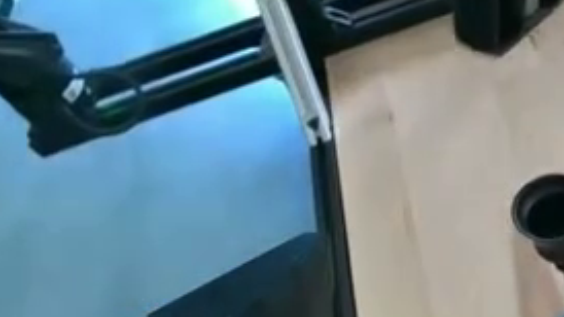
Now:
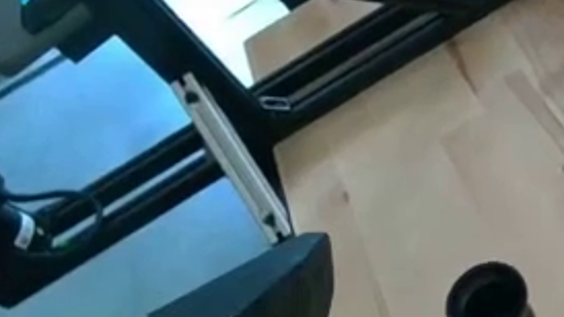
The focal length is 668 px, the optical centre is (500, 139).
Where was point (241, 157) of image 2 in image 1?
[299, 58]
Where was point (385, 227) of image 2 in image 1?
[425, 152]
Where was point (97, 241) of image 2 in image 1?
[139, 111]
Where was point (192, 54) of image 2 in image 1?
out of view
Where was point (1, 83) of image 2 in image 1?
out of view
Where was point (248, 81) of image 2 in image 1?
out of view
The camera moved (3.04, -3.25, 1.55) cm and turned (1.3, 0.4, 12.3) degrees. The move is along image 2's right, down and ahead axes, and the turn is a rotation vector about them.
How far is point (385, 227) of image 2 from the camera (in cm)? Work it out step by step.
Match in image 1: (425, 152)
Lens distortion: small
Corrected for the turn = (425, 152) rotated by (-1.3, -0.4, -12.3) degrees = (426, 183)
Parallax in y = 183 - 227 = -44 px
Pixels from centre = 183 - 139 = 44 px
Depth = (focal length * move down - pixels from centre * move ahead) / parallax = (668 * (-3.25) - 44 * 1.55) / (-44) = (-2171 - 68.2) / (-44) = -2239.2 / (-44) = 50.9 cm
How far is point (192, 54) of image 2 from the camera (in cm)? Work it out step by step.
Match in image 1: out of view, so can't triangulate
Estimated depth ~ 53.3 cm
